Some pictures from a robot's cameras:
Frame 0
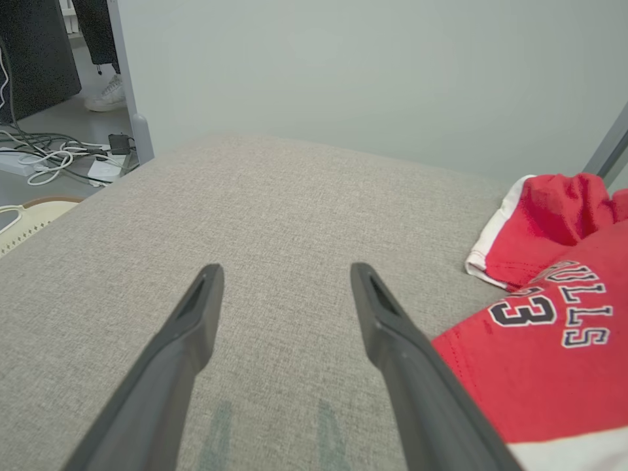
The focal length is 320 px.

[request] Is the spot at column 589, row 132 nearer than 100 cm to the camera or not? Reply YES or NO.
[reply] YES.
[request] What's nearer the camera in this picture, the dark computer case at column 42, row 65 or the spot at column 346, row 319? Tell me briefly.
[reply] Should be the spot at column 346, row 319.
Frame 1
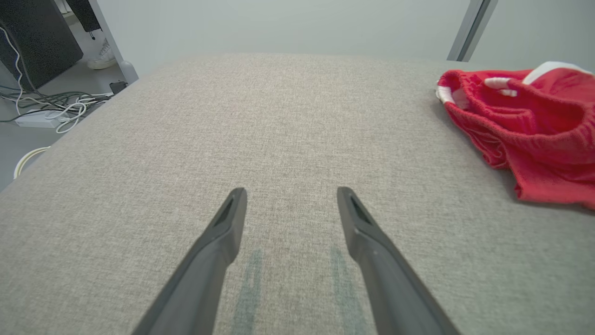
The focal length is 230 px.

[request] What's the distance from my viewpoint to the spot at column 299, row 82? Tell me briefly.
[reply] About 28.1 cm from the camera.
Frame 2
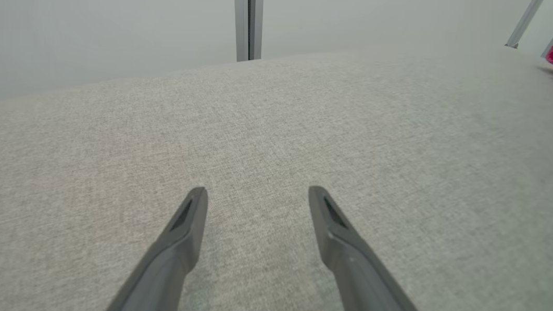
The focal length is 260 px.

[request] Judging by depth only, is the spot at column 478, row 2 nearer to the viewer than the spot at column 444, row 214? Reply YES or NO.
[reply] NO.
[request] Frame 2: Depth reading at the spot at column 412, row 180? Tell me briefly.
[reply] Depth: 15.2 cm.
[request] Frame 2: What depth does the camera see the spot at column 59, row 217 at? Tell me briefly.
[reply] Depth: 12.1 cm.
